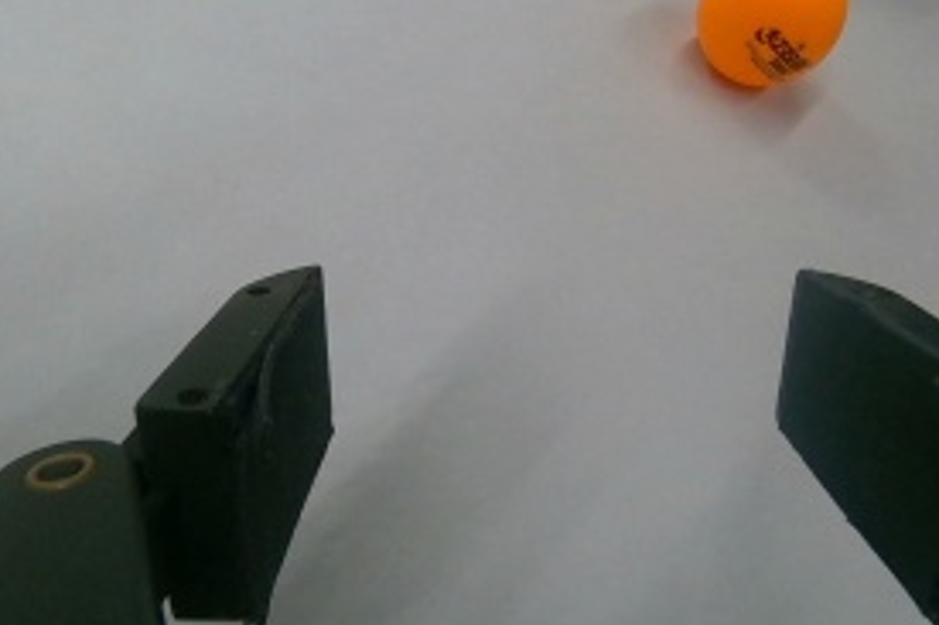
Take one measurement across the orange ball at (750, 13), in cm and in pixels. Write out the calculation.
Actual size ≈ 3.9 cm
Edge pixels: (698, 13), (848, 13)
Apparent size = 848 − 698 = 150 px
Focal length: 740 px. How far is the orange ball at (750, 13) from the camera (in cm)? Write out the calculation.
Distance = focal length × actual size / apparent size = 740 × 3.9 / 150 = 19.2 cm
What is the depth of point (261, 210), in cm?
16.4
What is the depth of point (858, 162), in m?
0.218
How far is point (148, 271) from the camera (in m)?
0.151
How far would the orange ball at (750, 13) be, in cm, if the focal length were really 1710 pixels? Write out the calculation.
Distance = focal length × actual size / apparent size = 1710 × 3.9 / 150 = 44.5 cm
